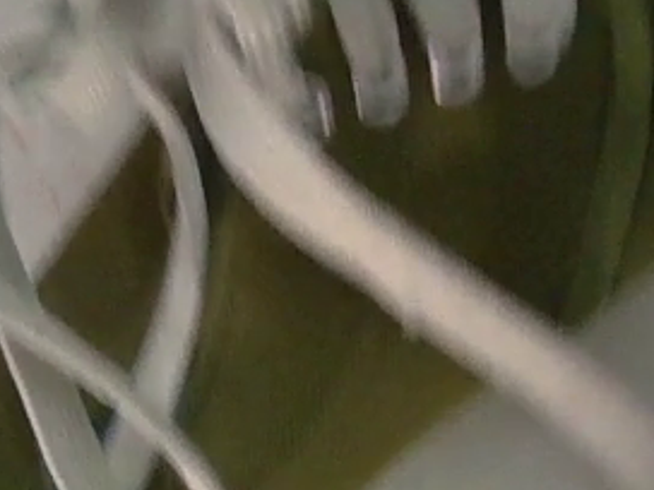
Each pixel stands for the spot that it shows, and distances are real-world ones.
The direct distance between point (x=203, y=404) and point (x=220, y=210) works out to 3 cm.
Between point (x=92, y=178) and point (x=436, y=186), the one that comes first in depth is point (x=436, y=186).
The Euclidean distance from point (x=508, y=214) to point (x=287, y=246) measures 3 cm.
